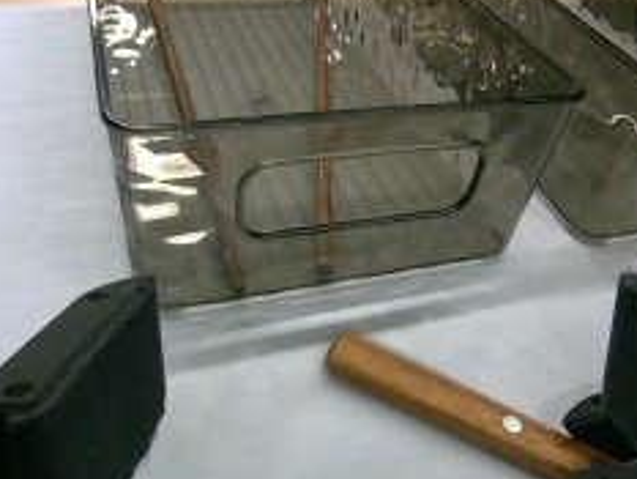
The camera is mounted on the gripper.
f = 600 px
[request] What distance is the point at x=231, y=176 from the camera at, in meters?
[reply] 0.175 m
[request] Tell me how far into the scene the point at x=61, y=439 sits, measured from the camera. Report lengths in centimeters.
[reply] 6.6 cm
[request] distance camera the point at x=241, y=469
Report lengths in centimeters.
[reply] 17.0 cm
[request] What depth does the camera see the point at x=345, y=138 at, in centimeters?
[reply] 17.6 cm
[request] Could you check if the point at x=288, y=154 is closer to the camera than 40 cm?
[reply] yes
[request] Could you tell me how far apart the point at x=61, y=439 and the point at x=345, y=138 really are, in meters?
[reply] 0.127 m
